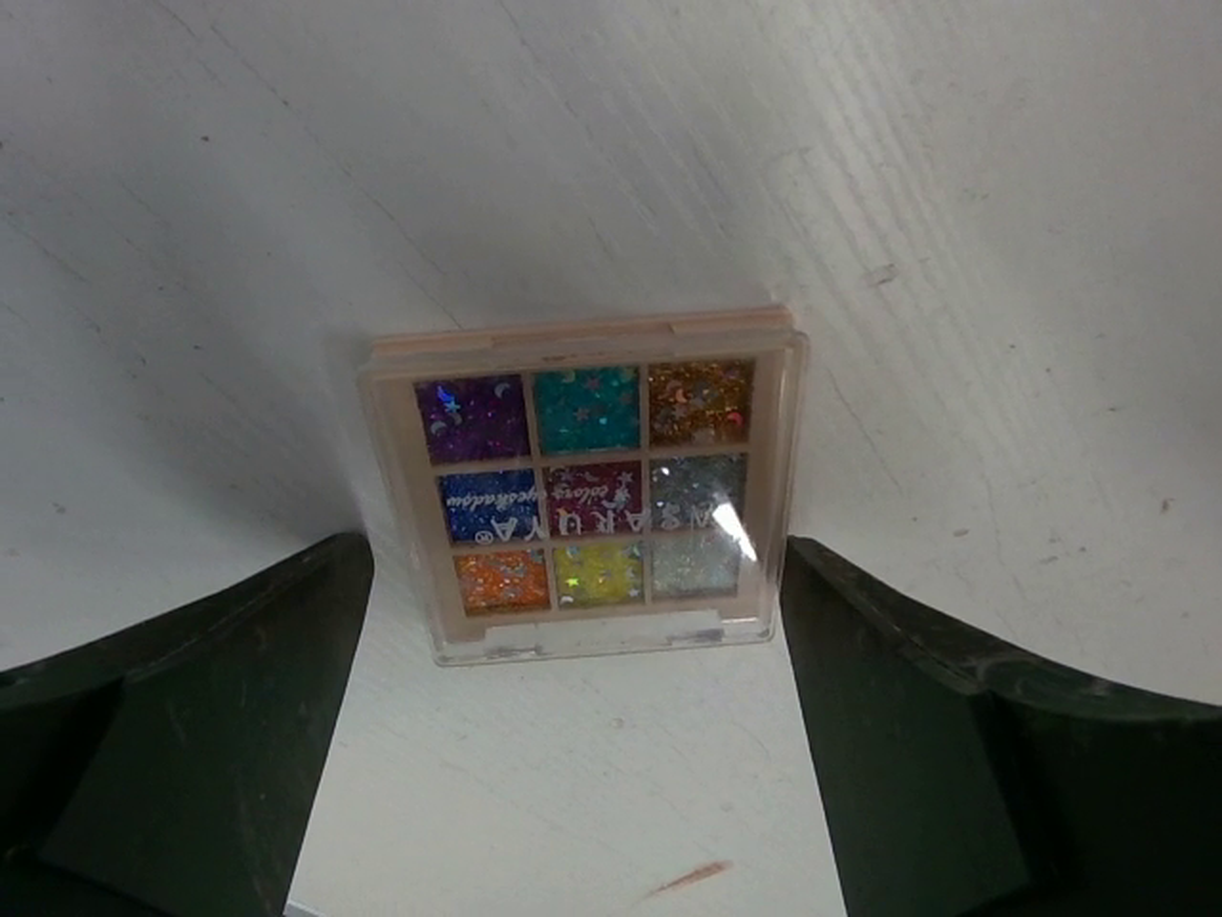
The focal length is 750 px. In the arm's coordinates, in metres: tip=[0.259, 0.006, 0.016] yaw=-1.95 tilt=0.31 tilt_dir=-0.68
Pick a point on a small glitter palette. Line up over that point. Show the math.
Small glitter palette: at (587, 476)
Spot straight below the gripper: (569, 550)
Gap right in the picture ~ 0.003 m
Gap up in the picture ~ 0.019 m
Picture right, in the arm's axes = (cos(yaw), sin(yaw)) = (cos(-1.95), sin(-1.95)) = (-0.370, -0.929)
Picture up, in the arm's axes = (-sin(yaw), cos(yaw)) = (0.929, -0.370)
Move = gap right * picture right + gap up * picture up = 0.003 * (-0.370, -0.929) + 0.019 * (0.929, -0.370) = (0.017, -0.010) m
Goal = tip + move = (0.259, 0.006) + (0.017, -0.010) = (0.276, -0.004) m
Length of the move = sqrt(0.017**2 + (-0.010)**2) = 0.01972 m
Lined up before moving (within 0.02 m)? 0.01972 < 0.02, so yes
